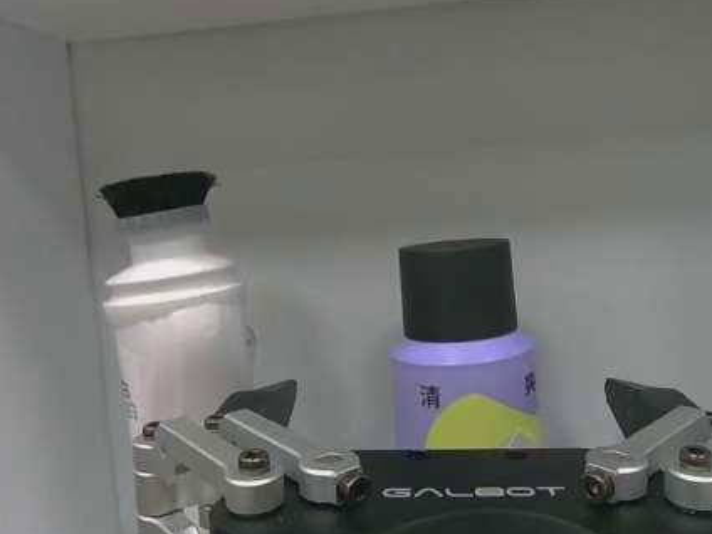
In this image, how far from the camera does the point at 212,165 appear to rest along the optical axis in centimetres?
25.6

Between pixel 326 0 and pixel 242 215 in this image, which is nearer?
pixel 326 0

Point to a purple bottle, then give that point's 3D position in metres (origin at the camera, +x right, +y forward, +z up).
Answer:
[462, 368], at (0.028, 0.173, -0.027)

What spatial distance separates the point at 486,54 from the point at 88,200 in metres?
0.163

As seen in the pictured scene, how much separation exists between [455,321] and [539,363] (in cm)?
7.5

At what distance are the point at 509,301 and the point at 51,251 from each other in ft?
0.546

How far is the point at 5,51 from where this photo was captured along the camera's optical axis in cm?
23.0

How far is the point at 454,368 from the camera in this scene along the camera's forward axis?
173mm

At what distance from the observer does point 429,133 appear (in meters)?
0.239

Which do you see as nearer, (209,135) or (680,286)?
(680,286)

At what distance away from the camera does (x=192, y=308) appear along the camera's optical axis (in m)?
0.182

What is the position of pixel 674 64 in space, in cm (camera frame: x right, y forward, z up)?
(11.2, 21.9, 7.1)

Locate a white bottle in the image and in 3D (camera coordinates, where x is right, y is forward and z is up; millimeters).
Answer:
[180, 333], at (-46, 181, -17)

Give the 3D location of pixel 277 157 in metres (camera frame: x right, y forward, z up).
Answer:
(-0.029, 0.250, 0.042)

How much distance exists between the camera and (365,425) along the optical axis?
0.829ft

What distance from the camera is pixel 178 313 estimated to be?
0.181 metres

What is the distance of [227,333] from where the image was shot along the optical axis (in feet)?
0.614
